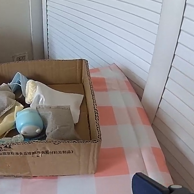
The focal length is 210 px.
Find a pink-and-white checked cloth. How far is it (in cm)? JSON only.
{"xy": [117, 111], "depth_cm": 41.6}
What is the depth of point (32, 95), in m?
0.372
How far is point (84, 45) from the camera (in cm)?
70.0
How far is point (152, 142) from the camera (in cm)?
35.7
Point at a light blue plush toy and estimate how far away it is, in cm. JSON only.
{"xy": [29, 124], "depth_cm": 31.9}
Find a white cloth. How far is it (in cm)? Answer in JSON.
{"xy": [64, 98], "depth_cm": 40.8}
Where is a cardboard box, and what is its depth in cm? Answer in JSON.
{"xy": [17, 159], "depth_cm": 27.3}
